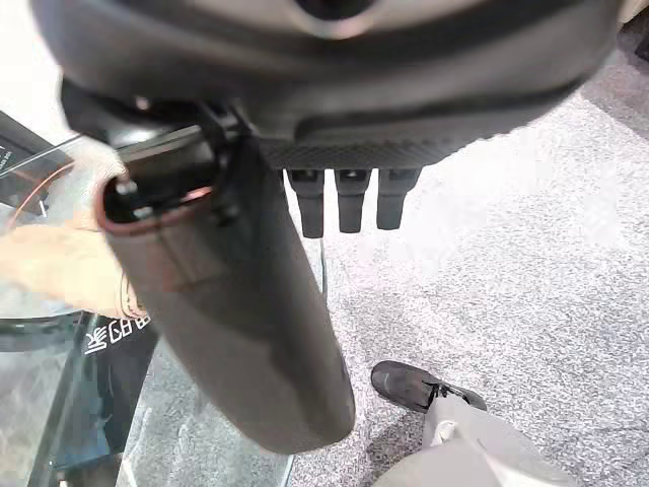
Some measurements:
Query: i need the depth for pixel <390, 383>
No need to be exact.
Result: 568 millimetres
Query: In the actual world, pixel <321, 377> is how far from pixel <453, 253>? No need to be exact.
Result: 629 millimetres
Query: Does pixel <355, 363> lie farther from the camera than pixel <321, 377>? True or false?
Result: True
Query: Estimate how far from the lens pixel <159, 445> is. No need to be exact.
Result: 620 millimetres
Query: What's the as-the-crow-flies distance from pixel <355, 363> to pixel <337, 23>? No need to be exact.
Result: 629 millimetres
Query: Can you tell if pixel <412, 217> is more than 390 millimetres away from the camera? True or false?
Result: True
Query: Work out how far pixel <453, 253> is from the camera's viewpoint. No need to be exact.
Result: 651 millimetres
